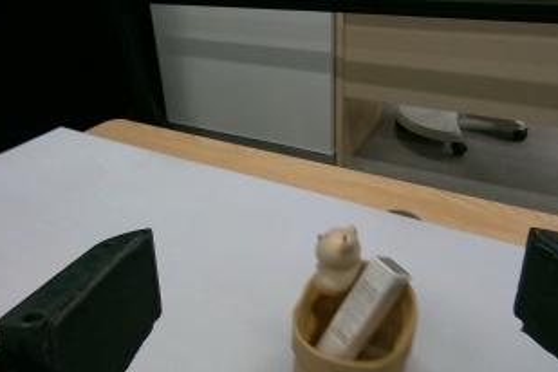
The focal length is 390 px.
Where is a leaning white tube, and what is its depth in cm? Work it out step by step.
Position in the image: (363, 307)
Endpoints: (346, 298), (380, 322)
Span in the image = √((380 - 346)² + (322 - 298)²) = 42 px
Actual span ≈ 2.3 cm
Depth = focal length × actual span / span in the image = 390 × 2.3 / 42 = 21.4 cm
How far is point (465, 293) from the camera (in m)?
0.32
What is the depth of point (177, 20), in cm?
159.5
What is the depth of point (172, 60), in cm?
171.7
